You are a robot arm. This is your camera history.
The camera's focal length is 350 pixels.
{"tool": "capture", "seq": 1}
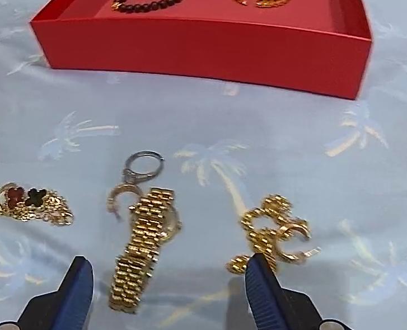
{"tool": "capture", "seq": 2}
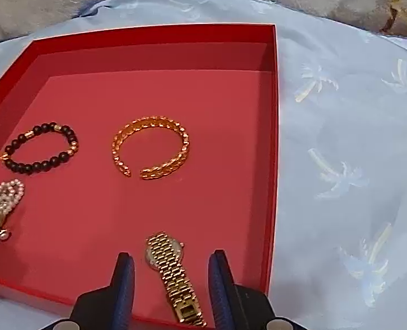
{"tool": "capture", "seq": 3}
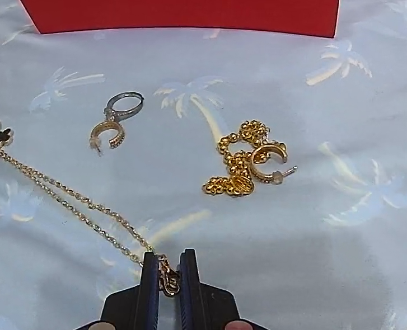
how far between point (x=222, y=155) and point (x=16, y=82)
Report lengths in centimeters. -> 16.6 centimetres
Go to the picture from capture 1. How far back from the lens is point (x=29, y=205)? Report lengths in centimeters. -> 16.5 centimetres
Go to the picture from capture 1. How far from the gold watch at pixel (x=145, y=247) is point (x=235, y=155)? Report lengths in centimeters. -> 7.2 centimetres
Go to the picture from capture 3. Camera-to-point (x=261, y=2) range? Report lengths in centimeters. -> 20.1 centimetres
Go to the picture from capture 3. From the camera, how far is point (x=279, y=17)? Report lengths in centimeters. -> 20.7 centimetres
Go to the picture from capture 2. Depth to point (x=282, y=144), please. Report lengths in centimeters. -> 26.0 centimetres
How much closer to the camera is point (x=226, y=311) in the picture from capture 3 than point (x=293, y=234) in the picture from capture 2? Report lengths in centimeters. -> 12.4 centimetres
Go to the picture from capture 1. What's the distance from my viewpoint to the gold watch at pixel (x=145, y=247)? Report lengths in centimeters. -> 14.8 centimetres
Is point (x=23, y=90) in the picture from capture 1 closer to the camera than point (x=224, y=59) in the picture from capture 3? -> Nope
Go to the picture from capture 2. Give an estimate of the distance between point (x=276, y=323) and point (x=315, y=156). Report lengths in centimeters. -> 19.0 centimetres
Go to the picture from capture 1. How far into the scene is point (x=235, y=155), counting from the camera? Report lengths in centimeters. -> 18.7 centimetres
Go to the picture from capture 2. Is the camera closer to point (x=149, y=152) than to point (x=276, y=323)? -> Nope
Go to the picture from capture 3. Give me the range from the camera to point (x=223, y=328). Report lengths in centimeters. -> 7.9 centimetres
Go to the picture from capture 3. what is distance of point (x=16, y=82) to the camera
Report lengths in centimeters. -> 22.0 centimetres
